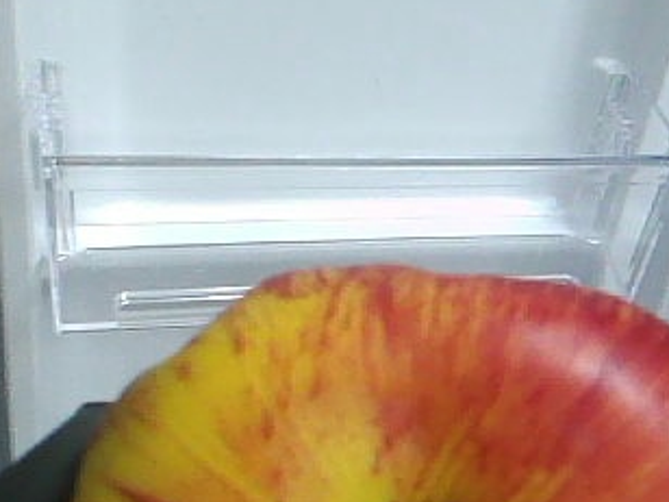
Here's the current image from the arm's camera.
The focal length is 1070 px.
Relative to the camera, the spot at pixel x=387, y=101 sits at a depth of 50.1 centimeters.
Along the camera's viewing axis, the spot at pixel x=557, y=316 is 9.7 centimeters out.
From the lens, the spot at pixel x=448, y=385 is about 9.4 centimeters away.
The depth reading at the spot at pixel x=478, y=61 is 50.0 centimeters.
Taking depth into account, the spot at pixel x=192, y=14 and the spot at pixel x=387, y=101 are 9.8 centimeters apart.
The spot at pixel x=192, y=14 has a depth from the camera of 46.1 centimeters.
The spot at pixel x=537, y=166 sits 43.8 centimeters from the camera.
